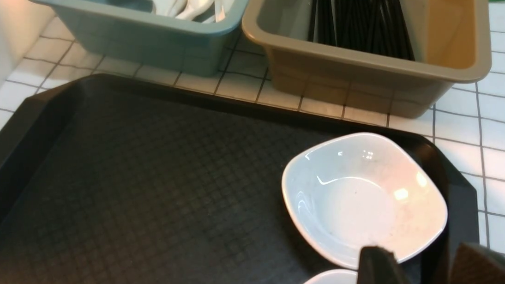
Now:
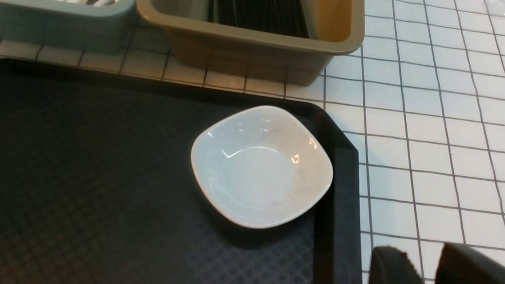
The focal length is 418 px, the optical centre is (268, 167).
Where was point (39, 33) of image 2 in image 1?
[141, 52]
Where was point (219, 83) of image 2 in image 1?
[315, 109]
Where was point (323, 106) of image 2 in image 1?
[432, 141]
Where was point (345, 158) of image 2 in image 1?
[461, 199]
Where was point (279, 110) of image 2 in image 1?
[383, 138]
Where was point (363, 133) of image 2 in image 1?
[481, 175]
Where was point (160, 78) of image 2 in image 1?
[254, 101]
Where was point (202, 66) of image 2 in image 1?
[298, 92]
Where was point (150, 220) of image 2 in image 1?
[233, 249]
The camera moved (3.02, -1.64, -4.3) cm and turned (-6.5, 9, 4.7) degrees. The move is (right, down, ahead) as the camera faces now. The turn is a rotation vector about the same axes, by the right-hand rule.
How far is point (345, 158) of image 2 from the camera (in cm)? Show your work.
In image 1: (461, 199)
Lens distortion: small
Corrected for the turn = (461, 199) rotated by (6.5, -9, -4.7) degrees = (386, 139)
Parallax in x = 386 - 345 = 41 px
Pixels from centre = 386 - 268 = 118 px
Depth = (focal length · move right - pixels from centre · move ahead) / parallax = (418 · 3.02 - 118 · (-4.3)) / 41 = (1262.36 - (-507.4)) / 41 = 1769.76 / 41 = 43.2 cm
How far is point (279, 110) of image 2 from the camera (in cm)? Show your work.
In image 1: (383, 138)
Lens distortion: small
Corrected for the turn = (383, 138) rotated by (6.5, -9, -4.7) degrees = (311, 85)
Parallax in x = 311 - 279 = 32 px
Pixels from centre = 311 - 268 = 43 px
Depth = (focal length · move right - pixels from centre · move ahead) / parallax = (418 · 3.02 - 43 · (-4.3)) / 32 = (1262.36 - (-184.9)) / 32 = 1447.26 / 32 = 45.2 cm
